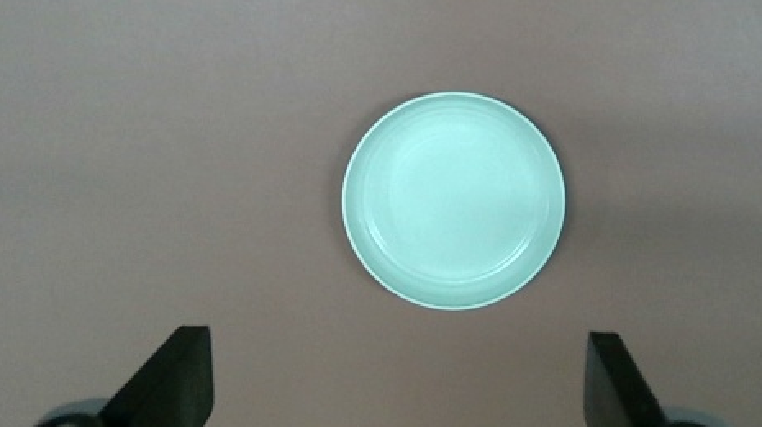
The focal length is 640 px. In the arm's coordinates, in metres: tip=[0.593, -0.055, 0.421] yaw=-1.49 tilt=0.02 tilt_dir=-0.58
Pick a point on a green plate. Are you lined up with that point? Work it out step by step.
Green plate: pixel (453, 197)
Going straight down, the gripper lands at: (424, 158)
Error right in the image: about 0.026 m
Error up in the image: about -0.036 m
Image right, in the arm's axes = (cos(yaw), sin(yaw)) = (cos(-1.49), sin(-1.49)) = (0.081, -0.997)
Image up, in the arm's axes = (-sin(yaw), cos(yaw)) = (0.997, 0.081)
Move = error right * image right + error up * image up = 0.026 * (0.081, -0.997) + (-0.036) * (0.997, 0.081) = (-0.034, -0.029) m
Target = tip + move = (0.593, -0.055) + (-0.034, -0.029) = (0.559, -0.084) m
Length of the move = sqrt((-0.034)^2 + (-0.029)^2) = 0.045 m
Lined up (within 0.02 m)? 0.045 >= 0.02, so no
